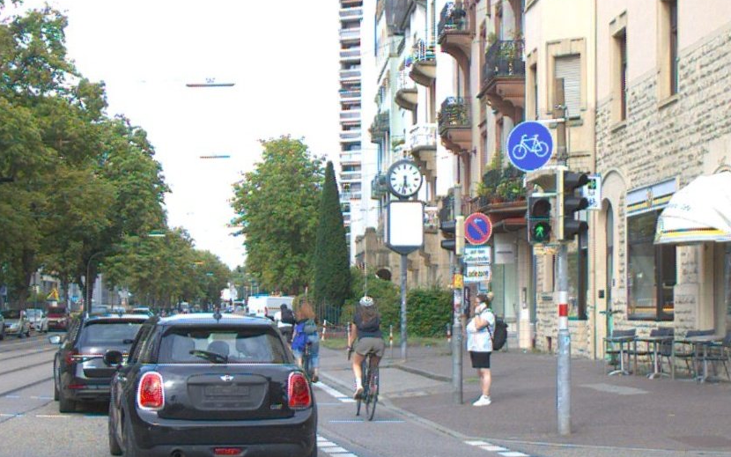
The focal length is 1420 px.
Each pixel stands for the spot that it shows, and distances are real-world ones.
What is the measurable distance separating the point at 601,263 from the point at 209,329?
76.3 feet

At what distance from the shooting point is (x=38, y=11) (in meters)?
67.5

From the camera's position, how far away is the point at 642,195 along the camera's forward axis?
30.2 m

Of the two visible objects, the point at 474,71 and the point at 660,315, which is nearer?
the point at 660,315

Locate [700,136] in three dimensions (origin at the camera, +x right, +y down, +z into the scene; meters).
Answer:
(6.07, -1.57, 26.23)

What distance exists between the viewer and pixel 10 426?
59.0ft

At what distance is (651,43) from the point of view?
97.2 ft

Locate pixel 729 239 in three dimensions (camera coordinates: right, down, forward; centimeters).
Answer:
(600, 18, 2377)

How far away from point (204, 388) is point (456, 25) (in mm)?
45565

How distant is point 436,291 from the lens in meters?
57.4

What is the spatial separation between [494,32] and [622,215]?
18.4 meters

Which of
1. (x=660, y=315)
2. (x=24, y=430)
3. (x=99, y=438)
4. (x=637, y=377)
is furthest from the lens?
(x=660, y=315)

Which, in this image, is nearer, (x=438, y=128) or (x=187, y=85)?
(x=187, y=85)

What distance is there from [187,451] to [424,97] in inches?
2333

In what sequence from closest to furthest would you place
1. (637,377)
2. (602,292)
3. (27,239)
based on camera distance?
(637,377)
(602,292)
(27,239)

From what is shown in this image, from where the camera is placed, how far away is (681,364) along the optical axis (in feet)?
89.5

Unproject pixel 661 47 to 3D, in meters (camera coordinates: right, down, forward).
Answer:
(5.93, -3.45, 29.01)

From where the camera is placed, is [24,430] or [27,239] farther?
[27,239]

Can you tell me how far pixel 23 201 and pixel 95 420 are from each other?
5680cm

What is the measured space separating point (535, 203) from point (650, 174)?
11.9 m

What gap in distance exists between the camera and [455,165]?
58.2 metres

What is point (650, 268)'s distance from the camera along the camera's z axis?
31184 mm

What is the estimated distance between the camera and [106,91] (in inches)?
2630
